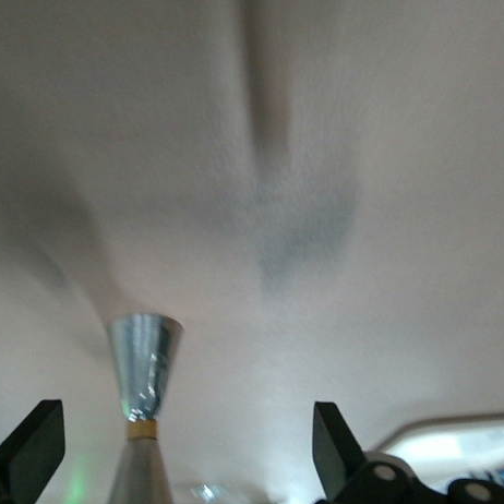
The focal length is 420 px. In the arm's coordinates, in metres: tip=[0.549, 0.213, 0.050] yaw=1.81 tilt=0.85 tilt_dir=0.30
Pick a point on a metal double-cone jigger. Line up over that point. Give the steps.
Metal double-cone jigger: at (142, 338)
Going straight down, the gripper lands at: (183, 295)
Error right in the image ≈ -0.023 m
Error up in the image ≈ -0.021 m
Image right, in the arm's axes = (cos(yaw), sin(yaw)) = (cos(1.81), sin(1.81)) = (-0.237, 0.972)
Image up, in the arm's axes = (-sin(yaw), cos(yaw)) = (-0.972, -0.237)
Move = error right × image right + error up × image up = -0.023 × (-0.237, 0.972) + (-0.021) × (-0.972, -0.237) = (0.026, -0.017) m
New position = tip + move = (0.549, 0.213) + (0.026, -0.017) = (0.575, 0.196) m
Length of the move = √(0.026² + (-0.017)²) = 0.031 m
Lined up to begin with (within 0.02 m)? 0.031 ≥ 0.02, so no
